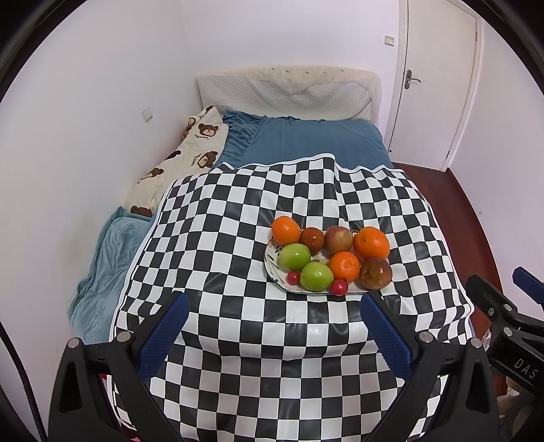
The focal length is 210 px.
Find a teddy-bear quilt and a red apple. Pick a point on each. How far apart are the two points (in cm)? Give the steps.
Teddy-bear quilt: at (184, 160), depth ≈ 121.8 cm
Red apple: at (338, 240), depth ≈ 40.5 cm
Gap in the image plane ≈ 85.5 cm
Depth gap = 121.8 − 40.5 = 81.3 cm
Total distance = √(gap in the image plane² + depth gap²) = √(85.5² + 81.3²) = 118.0 cm
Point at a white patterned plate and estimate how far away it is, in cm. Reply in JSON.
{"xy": [272, 264], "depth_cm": 42.1}
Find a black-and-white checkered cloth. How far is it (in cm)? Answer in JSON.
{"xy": [238, 221], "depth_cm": 46.1}
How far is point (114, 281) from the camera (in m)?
0.726
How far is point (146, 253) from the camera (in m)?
0.476
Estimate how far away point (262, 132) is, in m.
1.436
